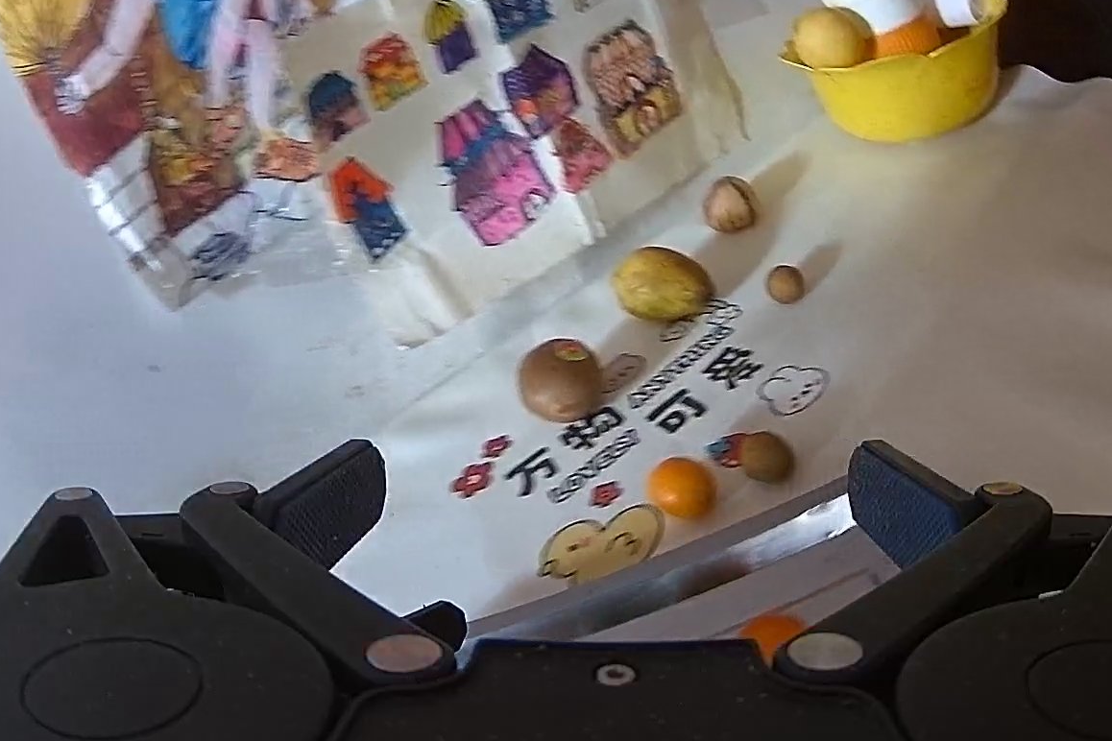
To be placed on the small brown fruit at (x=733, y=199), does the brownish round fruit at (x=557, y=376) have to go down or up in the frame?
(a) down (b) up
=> b
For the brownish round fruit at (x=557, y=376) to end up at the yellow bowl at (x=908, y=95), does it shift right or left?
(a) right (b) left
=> a
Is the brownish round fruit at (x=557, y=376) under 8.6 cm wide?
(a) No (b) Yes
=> b
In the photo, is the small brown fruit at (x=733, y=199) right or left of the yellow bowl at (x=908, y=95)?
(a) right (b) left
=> b
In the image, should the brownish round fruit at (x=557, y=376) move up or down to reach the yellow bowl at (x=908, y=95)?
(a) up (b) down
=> a
